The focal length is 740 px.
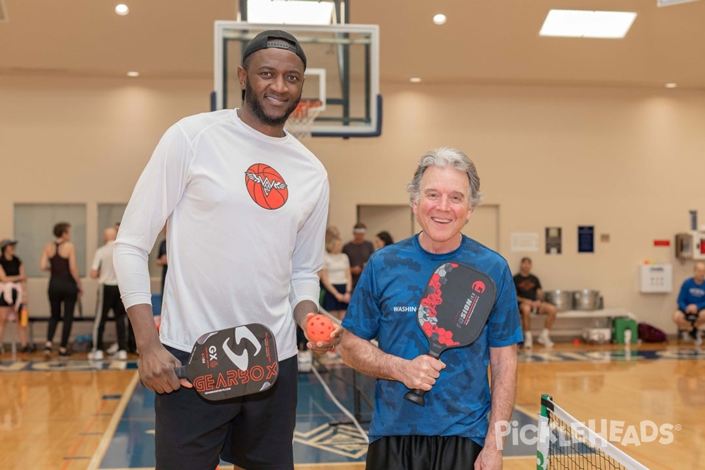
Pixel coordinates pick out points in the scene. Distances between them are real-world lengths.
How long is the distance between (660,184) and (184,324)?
14.9 meters

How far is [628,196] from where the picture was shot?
50.5ft

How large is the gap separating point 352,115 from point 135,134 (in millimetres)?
6939

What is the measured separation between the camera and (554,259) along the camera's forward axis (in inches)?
596

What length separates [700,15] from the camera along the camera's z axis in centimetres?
1280

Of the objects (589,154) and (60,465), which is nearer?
(60,465)

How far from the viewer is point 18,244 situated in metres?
14.0

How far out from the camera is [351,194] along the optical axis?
14.6 metres

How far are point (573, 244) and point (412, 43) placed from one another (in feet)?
17.8

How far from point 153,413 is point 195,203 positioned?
619 centimetres

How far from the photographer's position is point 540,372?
1083cm

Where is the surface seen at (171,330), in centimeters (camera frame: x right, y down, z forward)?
(-58, 31, 239)

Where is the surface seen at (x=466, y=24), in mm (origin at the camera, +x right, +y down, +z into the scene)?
(1951, -3604, 12695)

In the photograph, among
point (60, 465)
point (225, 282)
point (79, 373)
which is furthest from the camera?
point (79, 373)

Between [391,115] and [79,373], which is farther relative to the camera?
[391,115]

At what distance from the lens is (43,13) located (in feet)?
39.5

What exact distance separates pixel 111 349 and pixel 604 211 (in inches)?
396

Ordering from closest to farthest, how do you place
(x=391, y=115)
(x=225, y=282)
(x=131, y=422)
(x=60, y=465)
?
(x=225, y=282)
(x=60, y=465)
(x=131, y=422)
(x=391, y=115)

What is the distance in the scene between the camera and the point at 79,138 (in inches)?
551

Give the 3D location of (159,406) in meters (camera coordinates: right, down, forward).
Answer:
(-0.62, 0.55, 2.38)

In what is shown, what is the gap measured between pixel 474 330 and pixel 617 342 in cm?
1325

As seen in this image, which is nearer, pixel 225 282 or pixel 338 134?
pixel 225 282

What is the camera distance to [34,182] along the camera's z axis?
13859mm
